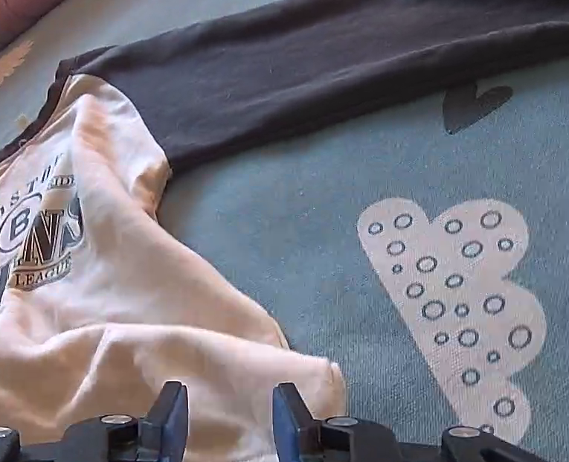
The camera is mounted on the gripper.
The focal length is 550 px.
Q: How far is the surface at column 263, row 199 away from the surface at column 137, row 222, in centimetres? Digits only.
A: 7.5
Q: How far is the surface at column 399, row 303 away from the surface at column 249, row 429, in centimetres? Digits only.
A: 8.5
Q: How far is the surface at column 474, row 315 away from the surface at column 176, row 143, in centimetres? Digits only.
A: 23.6
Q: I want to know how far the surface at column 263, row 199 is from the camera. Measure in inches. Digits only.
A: 12.2
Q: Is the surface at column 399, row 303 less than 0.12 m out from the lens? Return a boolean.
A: False
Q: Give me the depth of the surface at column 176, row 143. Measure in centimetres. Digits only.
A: 37.2
